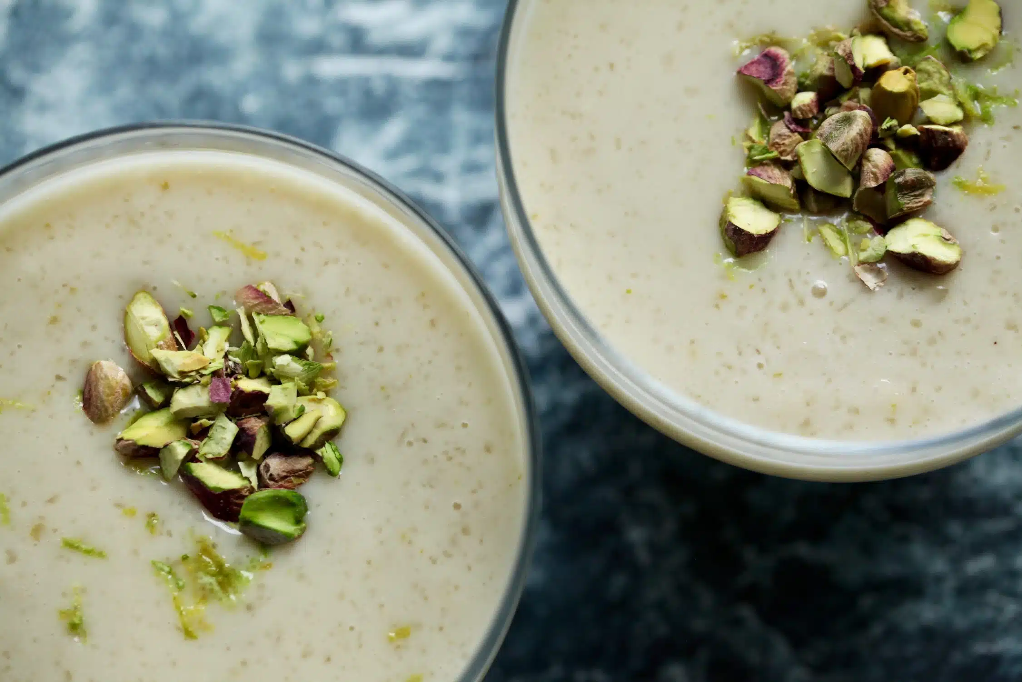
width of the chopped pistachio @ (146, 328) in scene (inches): 0.3
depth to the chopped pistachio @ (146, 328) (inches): 10.1
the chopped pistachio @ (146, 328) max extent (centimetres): 1.2
